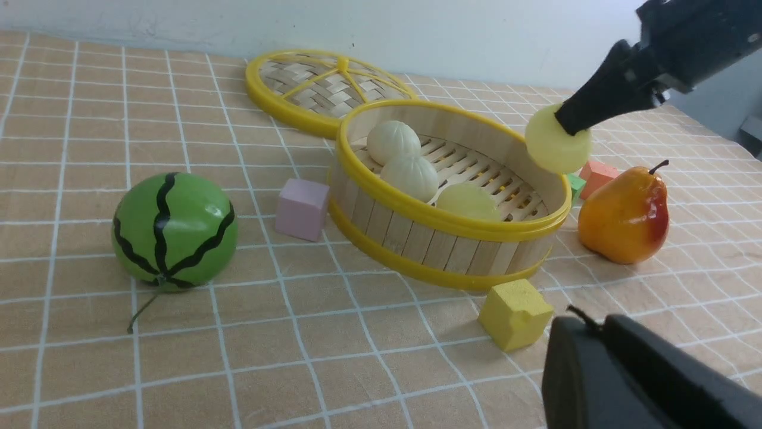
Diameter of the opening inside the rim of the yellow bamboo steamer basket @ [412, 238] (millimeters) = 208
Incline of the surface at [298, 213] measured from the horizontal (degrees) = 89
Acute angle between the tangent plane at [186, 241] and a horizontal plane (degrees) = 61
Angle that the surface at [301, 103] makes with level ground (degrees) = 12
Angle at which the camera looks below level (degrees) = 33
